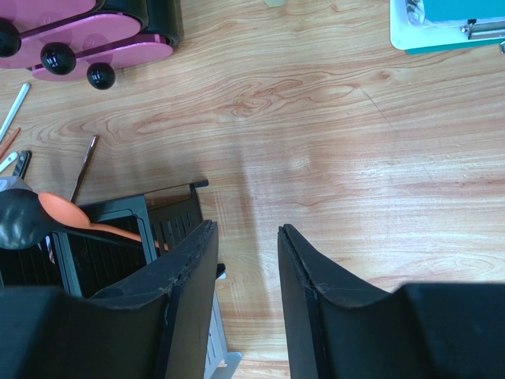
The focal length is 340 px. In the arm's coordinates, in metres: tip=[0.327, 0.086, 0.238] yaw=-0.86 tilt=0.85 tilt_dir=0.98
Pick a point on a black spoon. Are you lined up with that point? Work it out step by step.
Black spoon: pixel (16, 221)
Going straight down, the gripper lands at: (307, 189)
Offset right in the image ≈ -0.217 m
Offset up in the image ≈ -0.019 m
Image right, in the arm's axes = (cos(yaw), sin(yaw)) = (cos(-0.86), sin(-0.86)) = (0.652, -0.758)
Image up, in the arm's axes = (-sin(yaw), cos(yaw)) = (0.758, 0.652)
Move = offset right * image right + offset up * image up = -0.217 * (0.652, -0.758) + (-0.019) * (0.758, 0.652) = (-0.156, 0.152) m
New position = tip + move = (0.327, 0.086) + (-0.156, 0.152) = (0.171, 0.238) m
Distance to move = sqrt((-0.156)^2 + 0.152^2) = 0.218 m
Lined up (within 0.02 m)? 0.218 >= 0.02, so no
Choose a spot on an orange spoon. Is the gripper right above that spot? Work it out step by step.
Orange spoon: pixel (60, 208)
Going straight down, the gripper lands at: (307, 189)
Offset right in the image ≈ -0.172 m
Offset up in the image ≈ -0.006 m
Image right, in the arm's axes = (cos(yaw), sin(yaw)) = (cos(-0.86), sin(-0.86)) = (0.652, -0.758)
Image up, in the arm's axes = (-sin(yaw), cos(yaw)) = (0.758, 0.652)
Move = offset right * image right + offset up * image up = -0.172 * (0.652, -0.758) + (-0.006) * (0.758, 0.652) = (-0.117, 0.126) m
New position = tip + move = (0.327, 0.086) + (-0.117, 0.126) = (0.210, 0.212) m
Distance to move = sqrt((-0.117)^2 + 0.126^2) = 0.172 m
Lined up (within 0.02 m)? 0.172 >= 0.02, so no
